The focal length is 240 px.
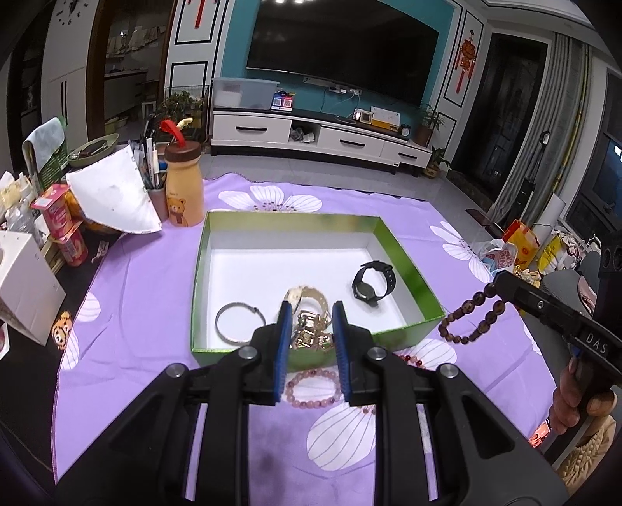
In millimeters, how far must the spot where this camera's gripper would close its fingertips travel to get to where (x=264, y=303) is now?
184

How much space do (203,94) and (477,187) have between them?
9.868 feet

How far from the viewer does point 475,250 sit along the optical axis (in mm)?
1028

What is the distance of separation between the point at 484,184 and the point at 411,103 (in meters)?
1.38

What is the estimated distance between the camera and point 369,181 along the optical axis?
1.88 meters

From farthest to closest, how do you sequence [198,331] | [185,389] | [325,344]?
[198,331] → [325,344] → [185,389]

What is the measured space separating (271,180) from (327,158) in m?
0.65

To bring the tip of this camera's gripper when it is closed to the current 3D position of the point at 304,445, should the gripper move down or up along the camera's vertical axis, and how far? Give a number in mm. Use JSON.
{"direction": "down", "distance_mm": 161}

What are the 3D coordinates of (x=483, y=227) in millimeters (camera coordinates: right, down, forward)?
(1599, -180, 1795)

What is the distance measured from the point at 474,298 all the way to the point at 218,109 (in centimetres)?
185.9

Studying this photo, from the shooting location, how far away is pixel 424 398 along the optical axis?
0.06 m

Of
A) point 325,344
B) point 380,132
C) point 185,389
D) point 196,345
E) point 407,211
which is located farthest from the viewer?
point 380,132

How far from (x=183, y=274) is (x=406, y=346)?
32.3 cm

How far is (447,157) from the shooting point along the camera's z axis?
2.44m

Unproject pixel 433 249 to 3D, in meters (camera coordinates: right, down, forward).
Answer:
(0.276, 0.005, 0.489)

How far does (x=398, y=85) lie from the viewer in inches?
69.51

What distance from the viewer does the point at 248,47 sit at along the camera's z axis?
54.15 inches

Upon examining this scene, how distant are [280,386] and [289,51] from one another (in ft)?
7.00

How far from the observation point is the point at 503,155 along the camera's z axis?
6.520 feet

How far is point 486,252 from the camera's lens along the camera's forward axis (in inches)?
35.58

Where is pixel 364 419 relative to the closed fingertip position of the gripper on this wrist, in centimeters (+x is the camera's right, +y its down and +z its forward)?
(5.9, 15.3, 7.6)

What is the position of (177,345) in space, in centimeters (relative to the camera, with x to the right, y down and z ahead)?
(-15.3, 11.3, 22.6)

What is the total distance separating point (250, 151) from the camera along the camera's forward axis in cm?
177.4

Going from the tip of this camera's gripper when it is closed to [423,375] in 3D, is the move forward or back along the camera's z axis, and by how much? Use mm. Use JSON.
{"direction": "back", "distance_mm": 61}

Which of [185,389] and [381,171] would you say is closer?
[185,389]

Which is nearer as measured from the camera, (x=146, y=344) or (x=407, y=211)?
(x=146, y=344)

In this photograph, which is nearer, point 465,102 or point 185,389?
point 185,389
